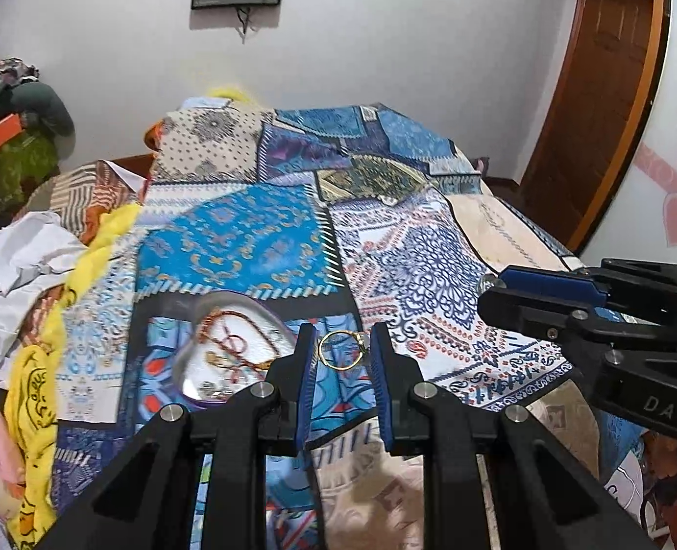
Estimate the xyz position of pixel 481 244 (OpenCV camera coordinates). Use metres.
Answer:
(0.182, -0.038, 0.353)

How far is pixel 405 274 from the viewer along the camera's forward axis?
27.5cm

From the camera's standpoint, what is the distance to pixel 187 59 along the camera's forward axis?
0.991 metres

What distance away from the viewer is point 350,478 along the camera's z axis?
152 millimetres

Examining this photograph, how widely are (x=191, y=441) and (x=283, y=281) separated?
24.4 cm

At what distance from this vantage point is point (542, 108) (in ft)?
5.194

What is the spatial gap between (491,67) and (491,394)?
77.41 inches

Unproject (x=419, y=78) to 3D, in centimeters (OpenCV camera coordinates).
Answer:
(43.8, -106.9, 135.1)

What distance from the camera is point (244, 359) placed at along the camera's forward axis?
0.210 m

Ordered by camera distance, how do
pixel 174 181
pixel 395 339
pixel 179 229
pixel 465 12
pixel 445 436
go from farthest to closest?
1. pixel 465 12
2. pixel 174 181
3. pixel 179 229
4. pixel 395 339
5. pixel 445 436

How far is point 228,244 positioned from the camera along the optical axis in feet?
1.060

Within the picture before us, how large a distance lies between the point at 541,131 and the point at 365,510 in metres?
2.431

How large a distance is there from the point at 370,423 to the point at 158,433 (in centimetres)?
14.2

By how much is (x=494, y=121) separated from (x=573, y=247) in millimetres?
1091

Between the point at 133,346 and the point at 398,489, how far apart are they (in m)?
0.242

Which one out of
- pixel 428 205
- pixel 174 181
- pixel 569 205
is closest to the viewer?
pixel 428 205

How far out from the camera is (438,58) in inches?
50.04

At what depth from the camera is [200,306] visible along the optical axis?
0.228m

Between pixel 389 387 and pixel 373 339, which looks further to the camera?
pixel 373 339

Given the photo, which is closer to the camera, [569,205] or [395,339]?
[395,339]

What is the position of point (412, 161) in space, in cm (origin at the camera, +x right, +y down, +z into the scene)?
(17.7, -27.0, 66.9)

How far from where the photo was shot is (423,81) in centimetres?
136.8

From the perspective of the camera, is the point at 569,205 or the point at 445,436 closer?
the point at 445,436
